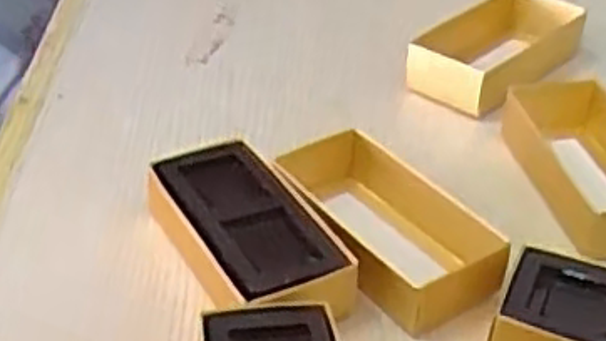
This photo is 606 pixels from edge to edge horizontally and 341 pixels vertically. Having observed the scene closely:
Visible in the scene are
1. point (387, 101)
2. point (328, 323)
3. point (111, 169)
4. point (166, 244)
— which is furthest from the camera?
point (387, 101)

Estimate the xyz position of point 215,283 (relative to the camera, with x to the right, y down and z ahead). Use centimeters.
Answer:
(-4.3, 5.5, 45.8)

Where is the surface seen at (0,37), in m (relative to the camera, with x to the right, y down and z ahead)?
(-0.301, -0.132, 0.948)

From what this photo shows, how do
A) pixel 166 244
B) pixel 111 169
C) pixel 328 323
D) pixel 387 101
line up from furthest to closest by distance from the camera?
1. pixel 387 101
2. pixel 111 169
3. pixel 166 244
4. pixel 328 323

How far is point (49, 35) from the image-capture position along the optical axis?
2.125 ft

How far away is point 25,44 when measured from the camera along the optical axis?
962mm

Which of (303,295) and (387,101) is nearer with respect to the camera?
(303,295)

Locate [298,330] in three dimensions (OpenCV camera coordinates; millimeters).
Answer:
(-2, 67, 395)

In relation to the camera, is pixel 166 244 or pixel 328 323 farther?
pixel 166 244

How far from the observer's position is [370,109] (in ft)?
2.038

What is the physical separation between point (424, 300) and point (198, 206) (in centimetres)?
11.4

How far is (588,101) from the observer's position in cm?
55.7

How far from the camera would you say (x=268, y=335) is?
0.394 m

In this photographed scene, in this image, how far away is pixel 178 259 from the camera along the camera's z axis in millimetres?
467

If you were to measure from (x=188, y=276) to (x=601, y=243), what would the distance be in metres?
0.207

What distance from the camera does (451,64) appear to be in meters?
0.575

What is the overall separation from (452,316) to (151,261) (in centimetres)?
15.0

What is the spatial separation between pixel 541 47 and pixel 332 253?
10.81 inches

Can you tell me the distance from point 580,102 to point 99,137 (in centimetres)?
27.7

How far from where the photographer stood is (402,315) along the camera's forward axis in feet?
1.415

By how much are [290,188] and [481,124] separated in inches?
6.29

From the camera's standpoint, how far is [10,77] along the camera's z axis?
3.026ft
